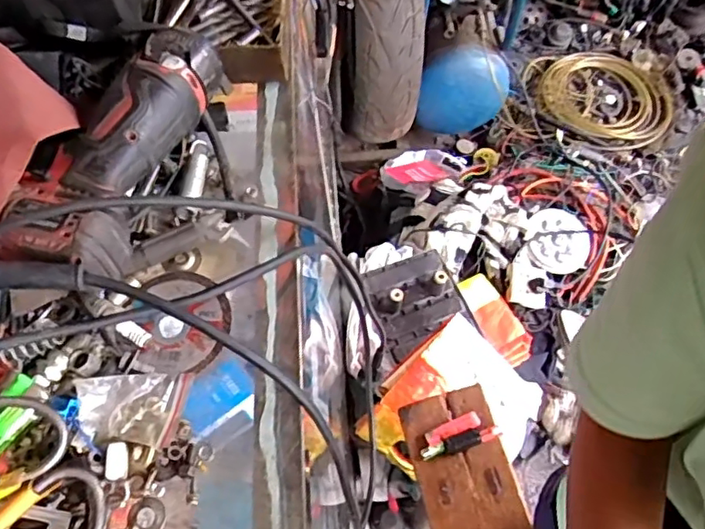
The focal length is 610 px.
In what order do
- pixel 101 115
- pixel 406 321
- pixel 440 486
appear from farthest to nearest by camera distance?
pixel 406 321 > pixel 440 486 > pixel 101 115

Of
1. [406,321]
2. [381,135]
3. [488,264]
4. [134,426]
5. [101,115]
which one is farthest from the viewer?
[381,135]

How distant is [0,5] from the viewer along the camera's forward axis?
446mm

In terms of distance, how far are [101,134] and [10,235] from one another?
0.086m

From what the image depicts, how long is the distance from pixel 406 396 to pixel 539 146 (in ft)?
2.927

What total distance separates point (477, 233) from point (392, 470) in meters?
0.530

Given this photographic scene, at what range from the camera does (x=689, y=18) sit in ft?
5.927

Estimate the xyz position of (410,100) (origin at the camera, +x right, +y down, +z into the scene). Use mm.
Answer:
(133, -372, 1382)

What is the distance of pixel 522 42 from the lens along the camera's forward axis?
181.5 centimetres

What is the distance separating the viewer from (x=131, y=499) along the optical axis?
1.107 ft

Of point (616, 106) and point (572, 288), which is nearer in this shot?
point (572, 288)

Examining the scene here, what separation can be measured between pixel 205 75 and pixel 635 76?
1.672 metres

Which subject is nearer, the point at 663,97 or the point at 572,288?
the point at 572,288

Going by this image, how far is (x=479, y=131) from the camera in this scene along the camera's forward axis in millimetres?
1693

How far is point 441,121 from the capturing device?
165.0 centimetres

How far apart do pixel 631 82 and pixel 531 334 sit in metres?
0.928

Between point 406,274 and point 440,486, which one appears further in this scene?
point 406,274

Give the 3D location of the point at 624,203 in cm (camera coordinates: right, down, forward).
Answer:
(69.8, -15.5, 154.2)

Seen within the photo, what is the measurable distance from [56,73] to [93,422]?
0.258 meters

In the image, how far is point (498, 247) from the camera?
1.339 meters

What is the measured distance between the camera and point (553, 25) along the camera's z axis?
1846 mm

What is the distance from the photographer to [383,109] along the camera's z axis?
4.496 feet

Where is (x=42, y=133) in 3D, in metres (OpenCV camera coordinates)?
(-0.188, -0.079, 0.371)
